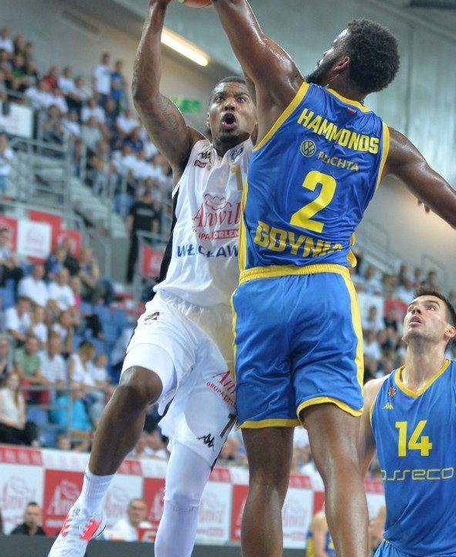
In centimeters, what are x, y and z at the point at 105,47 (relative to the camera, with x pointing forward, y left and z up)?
(2514, 269, 507)

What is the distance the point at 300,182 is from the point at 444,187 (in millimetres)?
671

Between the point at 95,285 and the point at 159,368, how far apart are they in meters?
12.5

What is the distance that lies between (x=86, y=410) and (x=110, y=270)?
19.9 ft

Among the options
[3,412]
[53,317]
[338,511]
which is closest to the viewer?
[338,511]

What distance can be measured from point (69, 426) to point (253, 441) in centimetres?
937

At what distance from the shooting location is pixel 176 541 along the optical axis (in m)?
5.22

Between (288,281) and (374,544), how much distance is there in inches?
298

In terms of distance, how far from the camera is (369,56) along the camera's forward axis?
484 cm

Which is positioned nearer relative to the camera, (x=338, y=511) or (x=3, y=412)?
(x=338, y=511)

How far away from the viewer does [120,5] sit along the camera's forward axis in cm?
2404

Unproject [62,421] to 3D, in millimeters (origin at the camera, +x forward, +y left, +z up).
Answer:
(14298, 2048, -1765)

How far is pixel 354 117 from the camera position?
487 cm

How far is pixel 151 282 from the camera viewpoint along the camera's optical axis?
1971 cm

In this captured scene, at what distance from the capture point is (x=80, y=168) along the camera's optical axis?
823 inches

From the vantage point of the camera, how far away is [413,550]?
19.9 ft

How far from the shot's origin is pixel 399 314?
23086mm

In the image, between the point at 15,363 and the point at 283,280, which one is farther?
the point at 15,363

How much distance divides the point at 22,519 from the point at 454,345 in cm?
1446

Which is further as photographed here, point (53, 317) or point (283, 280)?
point (53, 317)

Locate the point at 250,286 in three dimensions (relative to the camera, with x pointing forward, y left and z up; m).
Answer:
(4.92, -0.10, -0.03)

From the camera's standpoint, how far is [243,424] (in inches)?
192

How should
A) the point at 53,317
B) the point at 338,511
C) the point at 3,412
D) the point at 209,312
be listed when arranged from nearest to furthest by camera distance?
1. the point at 338,511
2. the point at 209,312
3. the point at 3,412
4. the point at 53,317
